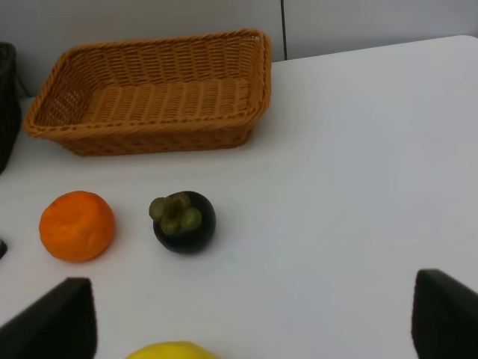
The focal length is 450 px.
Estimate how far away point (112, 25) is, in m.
0.678
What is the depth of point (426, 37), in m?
0.694
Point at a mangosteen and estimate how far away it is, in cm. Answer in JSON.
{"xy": [184, 221], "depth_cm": 42.1}
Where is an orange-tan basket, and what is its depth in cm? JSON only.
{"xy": [150, 90], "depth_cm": 67.3}
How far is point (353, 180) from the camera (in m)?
0.494
